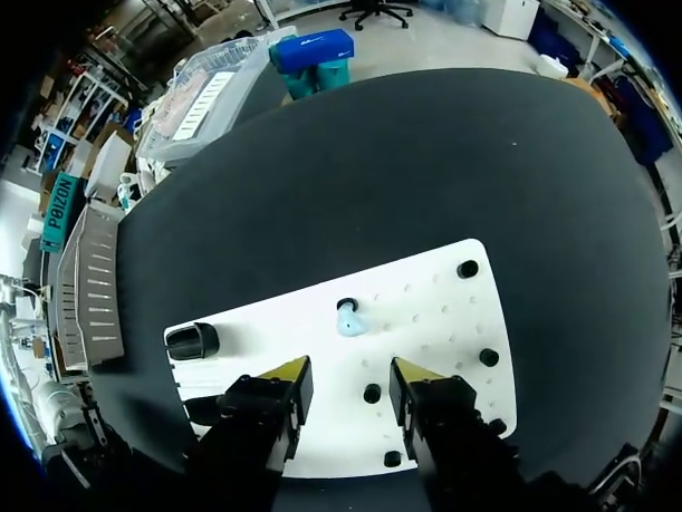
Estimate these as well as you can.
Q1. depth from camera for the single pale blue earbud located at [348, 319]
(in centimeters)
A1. 11.7 centimeters

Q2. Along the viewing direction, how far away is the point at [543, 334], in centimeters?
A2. 12.2 centimeters

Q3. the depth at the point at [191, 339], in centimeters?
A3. 14.7 centimeters

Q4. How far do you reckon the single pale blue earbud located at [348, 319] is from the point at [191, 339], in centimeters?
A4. 12.8 centimeters

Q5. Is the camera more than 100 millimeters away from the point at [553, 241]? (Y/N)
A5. Y

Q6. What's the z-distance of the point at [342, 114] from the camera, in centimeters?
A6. 19.3 centimeters

